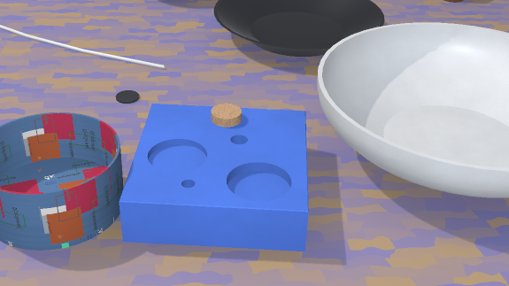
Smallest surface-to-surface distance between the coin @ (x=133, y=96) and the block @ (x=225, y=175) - 2.3 inches
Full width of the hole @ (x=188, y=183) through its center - 0.3 inches
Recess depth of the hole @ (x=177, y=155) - 0.2 inches
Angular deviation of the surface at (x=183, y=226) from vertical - 0 degrees
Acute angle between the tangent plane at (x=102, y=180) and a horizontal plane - 89 degrees
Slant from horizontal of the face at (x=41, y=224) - 89 degrees
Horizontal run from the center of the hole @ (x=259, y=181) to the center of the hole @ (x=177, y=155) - 2.3 inches
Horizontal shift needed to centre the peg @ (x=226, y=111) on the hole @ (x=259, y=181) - 2.9 inches
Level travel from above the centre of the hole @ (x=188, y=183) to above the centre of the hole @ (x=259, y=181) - 1.7 inches
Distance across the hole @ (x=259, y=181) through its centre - 1.6 inches
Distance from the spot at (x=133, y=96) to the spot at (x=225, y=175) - 6.6 inches
